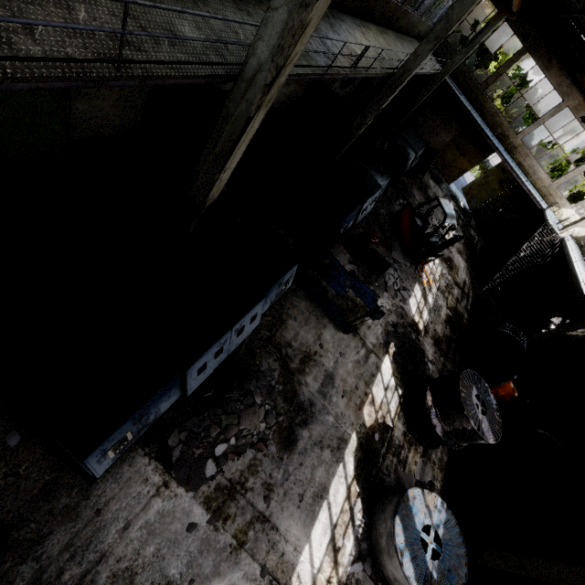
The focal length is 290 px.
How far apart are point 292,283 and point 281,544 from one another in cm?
614

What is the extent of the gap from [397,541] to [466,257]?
17.2 metres

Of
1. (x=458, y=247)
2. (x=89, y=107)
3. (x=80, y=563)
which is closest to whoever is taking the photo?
(x=80, y=563)

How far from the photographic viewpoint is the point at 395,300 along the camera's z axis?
11867 millimetres

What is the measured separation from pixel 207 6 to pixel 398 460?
1109 cm

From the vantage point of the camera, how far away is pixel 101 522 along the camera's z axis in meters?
4.50

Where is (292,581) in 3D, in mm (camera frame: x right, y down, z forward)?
(-9, 5556, 5617)

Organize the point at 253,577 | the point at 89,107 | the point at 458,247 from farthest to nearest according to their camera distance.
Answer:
1. the point at 458,247
2. the point at 89,107
3. the point at 253,577

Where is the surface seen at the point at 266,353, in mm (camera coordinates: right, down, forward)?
(-660, 1540, 7410)

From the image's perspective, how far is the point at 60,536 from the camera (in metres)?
4.21

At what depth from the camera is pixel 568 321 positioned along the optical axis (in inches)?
669

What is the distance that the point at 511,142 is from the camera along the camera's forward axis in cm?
1816

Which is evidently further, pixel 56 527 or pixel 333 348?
pixel 333 348

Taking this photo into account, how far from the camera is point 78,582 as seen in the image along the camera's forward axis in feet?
13.5

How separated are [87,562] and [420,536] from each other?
21.2 ft

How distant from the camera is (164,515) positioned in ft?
16.2

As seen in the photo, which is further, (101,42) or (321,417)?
(321,417)

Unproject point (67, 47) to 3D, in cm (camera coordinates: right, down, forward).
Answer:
(-218, -238, 283)

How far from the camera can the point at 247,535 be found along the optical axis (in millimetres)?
5520

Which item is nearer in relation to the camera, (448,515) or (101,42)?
(101,42)

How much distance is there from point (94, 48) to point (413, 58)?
11.0m

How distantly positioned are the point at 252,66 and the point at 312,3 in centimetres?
107

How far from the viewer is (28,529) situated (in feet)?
13.3
